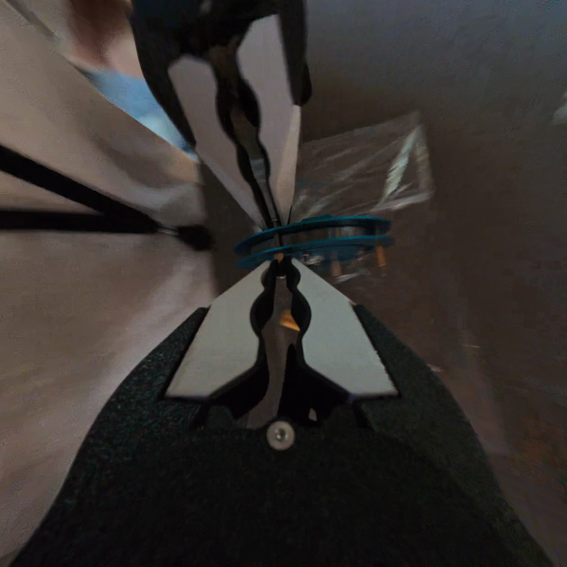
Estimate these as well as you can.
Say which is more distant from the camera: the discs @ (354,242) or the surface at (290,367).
surface at (290,367)
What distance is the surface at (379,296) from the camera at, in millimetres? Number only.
226
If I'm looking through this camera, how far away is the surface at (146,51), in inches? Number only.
5.0
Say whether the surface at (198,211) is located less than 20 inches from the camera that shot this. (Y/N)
Y
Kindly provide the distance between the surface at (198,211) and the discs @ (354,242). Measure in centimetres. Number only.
22.2
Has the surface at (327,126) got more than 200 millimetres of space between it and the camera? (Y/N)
Y
